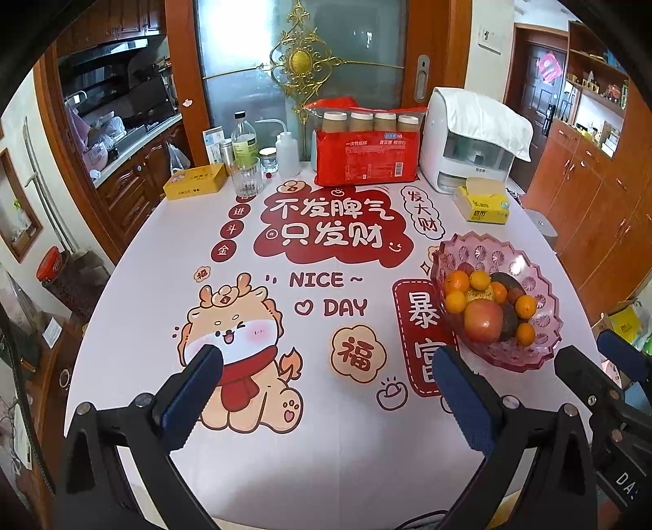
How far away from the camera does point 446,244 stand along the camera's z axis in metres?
0.388

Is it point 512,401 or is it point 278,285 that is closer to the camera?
point 512,401

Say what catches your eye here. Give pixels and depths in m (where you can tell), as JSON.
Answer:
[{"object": "red apple", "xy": [483, 320], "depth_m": 0.283}, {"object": "yellow tissue pack", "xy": [483, 202], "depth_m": 0.508}, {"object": "cloth", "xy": [483, 117], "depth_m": 0.419}, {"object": "yellow tin", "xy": [196, 182], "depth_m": 0.597}, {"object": "pink glass fruit bowl", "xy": [530, 261]}]

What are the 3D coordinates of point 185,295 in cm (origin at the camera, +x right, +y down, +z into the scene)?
(-25.3, 3.5, 40.7)

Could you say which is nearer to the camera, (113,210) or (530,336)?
(530,336)

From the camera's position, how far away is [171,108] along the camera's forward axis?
1.455 m

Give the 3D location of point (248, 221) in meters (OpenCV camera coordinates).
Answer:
(-0.170, -0.124, 0.537)

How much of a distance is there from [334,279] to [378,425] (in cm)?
24.6

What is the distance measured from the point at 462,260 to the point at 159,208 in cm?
77.7

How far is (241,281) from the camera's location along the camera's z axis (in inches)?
16.85

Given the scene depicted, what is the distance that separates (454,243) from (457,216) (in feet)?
0.679

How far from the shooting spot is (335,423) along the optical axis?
0.281 metres

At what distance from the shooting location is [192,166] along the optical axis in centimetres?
173.2

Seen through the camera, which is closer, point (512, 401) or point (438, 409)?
point (512, 401)

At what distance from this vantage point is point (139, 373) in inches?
12.05

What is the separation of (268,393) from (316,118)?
0.556m

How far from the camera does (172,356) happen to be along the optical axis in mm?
331

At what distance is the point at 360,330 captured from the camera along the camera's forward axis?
36.7 cm
